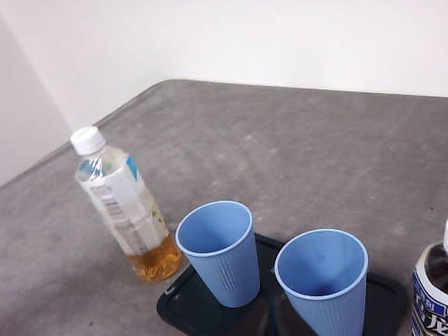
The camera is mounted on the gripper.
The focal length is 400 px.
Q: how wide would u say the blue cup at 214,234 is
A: ~7.3 cm
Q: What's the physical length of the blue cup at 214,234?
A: ~11.9 cm
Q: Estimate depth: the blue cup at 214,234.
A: ~46.9 cm
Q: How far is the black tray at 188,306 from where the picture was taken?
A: ~49.1 cm
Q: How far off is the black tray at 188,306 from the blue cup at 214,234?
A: ~9.7 cm
